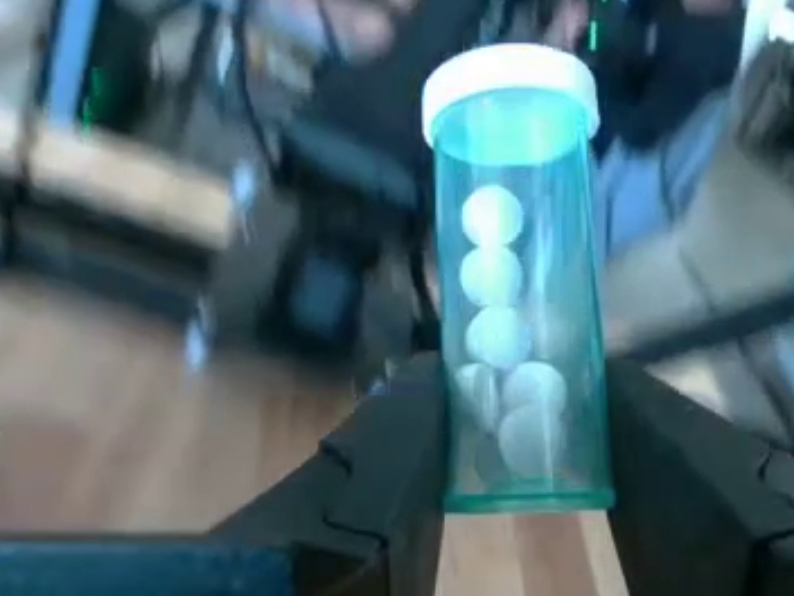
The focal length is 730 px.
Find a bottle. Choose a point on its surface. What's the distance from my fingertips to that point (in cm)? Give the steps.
Where the fingertips would meet: at (534, 393), depth ≈ 11.0 cm
Bottle: at (510, 93), depth ≈ 10.3 cm
Ahead = object depth − fingertip depth = 10.3 − 11.0 = -0.7 cm
Right of the fingertips ≈ -0.4 cm
Down from the fingertips ≈ -4.3 cm
Straight-line distance = √(ahead² + right² + down²) = √((-0.7)² + (-0.4)² + (-4.3)²) = 4.4 cm
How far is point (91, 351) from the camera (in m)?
0.365
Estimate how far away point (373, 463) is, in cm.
7.1
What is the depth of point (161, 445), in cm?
33.4
